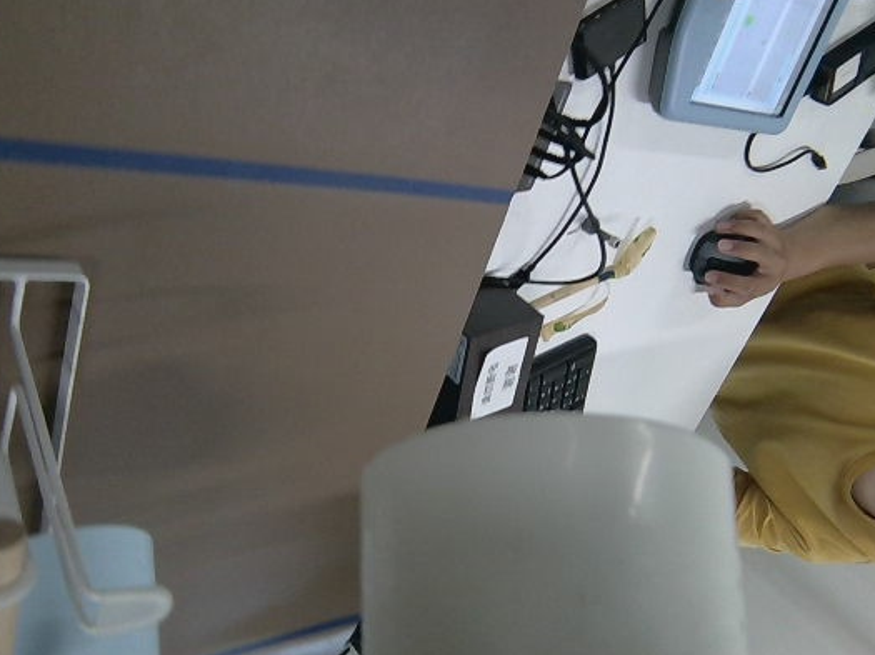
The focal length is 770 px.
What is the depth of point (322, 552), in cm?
59.3
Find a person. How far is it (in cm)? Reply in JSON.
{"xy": [849, 392], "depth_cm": 116.7}
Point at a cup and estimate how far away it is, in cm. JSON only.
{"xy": [549, 584], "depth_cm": 11.4}
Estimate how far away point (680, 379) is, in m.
1.06
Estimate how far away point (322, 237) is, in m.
0.42
